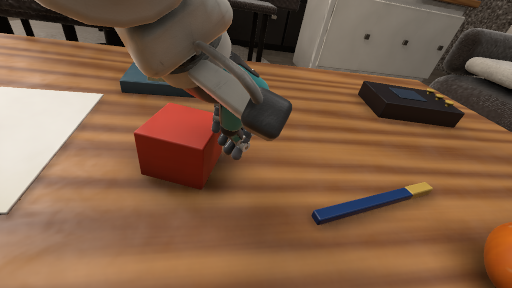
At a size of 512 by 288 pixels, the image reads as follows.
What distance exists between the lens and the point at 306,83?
1.799 feet

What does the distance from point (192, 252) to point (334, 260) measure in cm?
12.2

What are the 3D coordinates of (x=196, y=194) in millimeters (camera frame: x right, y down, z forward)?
(-61, 51, 234)

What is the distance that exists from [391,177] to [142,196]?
0.998 feet

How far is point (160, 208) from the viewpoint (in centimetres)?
21.5

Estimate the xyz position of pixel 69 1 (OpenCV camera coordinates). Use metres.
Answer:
(-0.050, -0.038, 0.062)

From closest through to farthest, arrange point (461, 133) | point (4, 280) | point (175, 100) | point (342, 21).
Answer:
point (4, 280) < point (175, 100) < point (461, 133) < point (342, 21)

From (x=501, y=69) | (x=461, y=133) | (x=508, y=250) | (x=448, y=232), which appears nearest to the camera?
(x=508, y=250)

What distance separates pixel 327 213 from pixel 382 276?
66 millimetres

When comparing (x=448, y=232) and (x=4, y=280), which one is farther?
(x=448, y=232)

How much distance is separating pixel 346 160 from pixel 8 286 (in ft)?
1.129

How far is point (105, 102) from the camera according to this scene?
1.126 ft

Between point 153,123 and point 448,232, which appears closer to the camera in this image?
point 153,123

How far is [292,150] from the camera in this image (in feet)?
1.056

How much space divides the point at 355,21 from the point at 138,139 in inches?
79.33

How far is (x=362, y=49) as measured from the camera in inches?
75.40

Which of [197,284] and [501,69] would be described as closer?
[197,284]

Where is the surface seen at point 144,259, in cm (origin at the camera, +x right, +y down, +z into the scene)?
(-8.6, 8.9, 17.7)

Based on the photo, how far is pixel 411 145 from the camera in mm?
388

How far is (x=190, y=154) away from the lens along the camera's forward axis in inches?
8.38

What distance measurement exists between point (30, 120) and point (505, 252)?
19.71 inches

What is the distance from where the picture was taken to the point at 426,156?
1.205 feet

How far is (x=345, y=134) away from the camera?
38.2 cm
